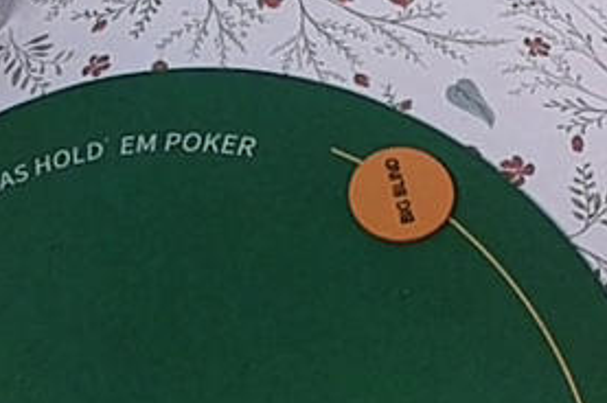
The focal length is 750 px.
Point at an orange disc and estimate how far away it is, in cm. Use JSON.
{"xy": [402, 185], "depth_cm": 34.3}
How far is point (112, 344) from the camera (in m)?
0.33
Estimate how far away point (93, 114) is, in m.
0.38
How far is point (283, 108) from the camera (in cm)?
36.8
